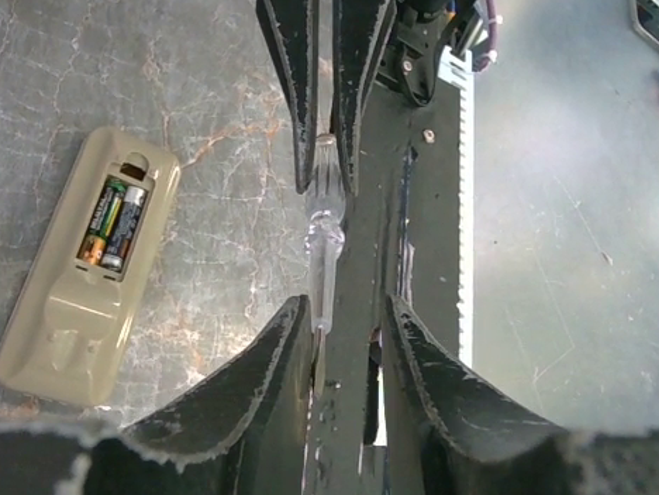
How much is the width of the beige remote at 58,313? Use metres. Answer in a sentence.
The span of the beige remote at 58,313 from edge to edge is 0.049 m.
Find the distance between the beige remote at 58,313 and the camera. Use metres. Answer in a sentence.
The beige remote at 58,313 appears at a camera distance of 0.259 m.
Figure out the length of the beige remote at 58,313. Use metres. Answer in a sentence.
Tip to tip, the beige remote at 58,313 measures about 0.129 m.
